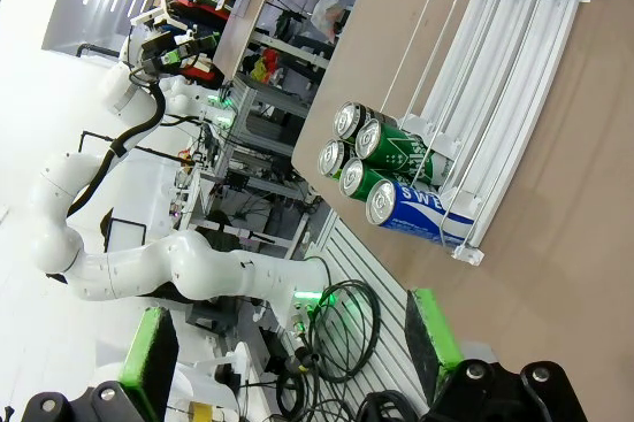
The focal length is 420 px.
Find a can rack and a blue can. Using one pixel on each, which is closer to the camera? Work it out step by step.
Can rack: pixel (476, 119), depth: about 53.0 cm
Blue can: pixel (397, 207), depth: about 43.3 cm
Comparison: 43.3 < 53.0
Closer: blue can
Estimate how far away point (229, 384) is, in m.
1.23
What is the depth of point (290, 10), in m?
4.19
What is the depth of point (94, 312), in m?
2.88
